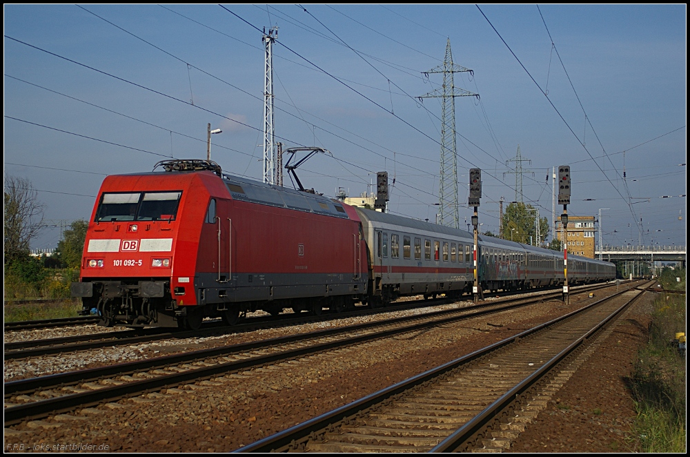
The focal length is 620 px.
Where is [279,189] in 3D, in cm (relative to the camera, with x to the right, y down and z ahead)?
(-187, -112, 1789)

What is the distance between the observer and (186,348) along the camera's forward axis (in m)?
12.8

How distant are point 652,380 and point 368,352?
550cm

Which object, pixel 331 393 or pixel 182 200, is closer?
pixel 331 393

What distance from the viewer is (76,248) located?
41.8 m

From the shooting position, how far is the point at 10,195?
37.6m

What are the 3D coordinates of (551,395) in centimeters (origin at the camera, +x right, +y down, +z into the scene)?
(310, 251, 937)

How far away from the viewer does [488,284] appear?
40375mm

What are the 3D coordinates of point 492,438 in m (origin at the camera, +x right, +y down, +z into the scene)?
(1.65, 2.35, 6.98)

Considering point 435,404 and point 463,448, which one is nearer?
point 463,448

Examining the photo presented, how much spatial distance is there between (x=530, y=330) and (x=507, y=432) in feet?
35.4

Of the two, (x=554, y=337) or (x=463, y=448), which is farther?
(x=554, y=337)

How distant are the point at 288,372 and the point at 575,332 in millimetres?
10991

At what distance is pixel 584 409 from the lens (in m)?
8.62

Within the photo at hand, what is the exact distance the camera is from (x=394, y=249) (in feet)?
84.3

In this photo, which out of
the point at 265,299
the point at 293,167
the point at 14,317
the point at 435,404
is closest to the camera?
the point at 435,404

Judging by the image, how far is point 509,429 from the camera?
24.3 feet

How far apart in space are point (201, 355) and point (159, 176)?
4.94 metres

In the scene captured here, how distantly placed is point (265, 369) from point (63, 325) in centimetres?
897

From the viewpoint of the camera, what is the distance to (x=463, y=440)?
664cm

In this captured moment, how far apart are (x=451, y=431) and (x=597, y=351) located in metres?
8.74

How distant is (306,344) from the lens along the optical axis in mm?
14203

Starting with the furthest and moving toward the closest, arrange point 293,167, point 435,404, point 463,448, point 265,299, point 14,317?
1. point 293,167
2. point 14,317
3. point 265,299
4. point 435,404
5. point 463,448
